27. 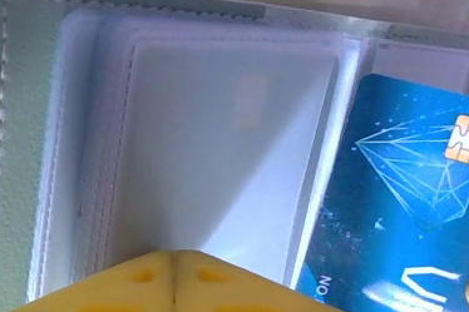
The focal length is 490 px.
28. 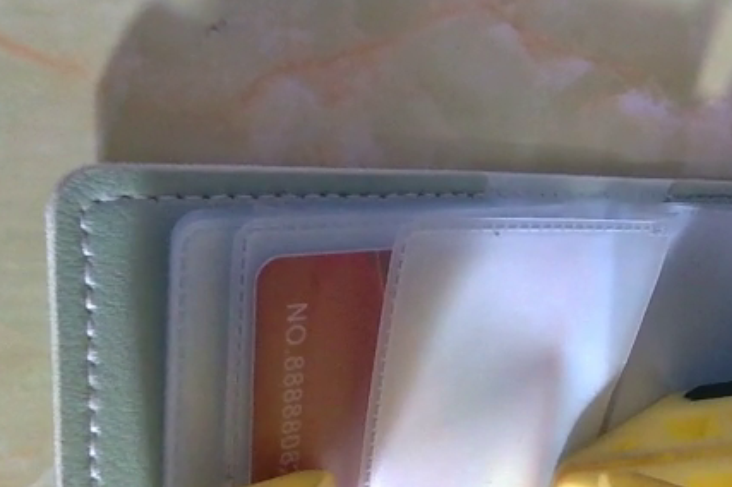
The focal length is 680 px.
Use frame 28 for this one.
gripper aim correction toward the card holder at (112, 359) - left 1.6 in / up 1.0 in
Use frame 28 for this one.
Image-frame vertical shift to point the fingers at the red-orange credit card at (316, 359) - up
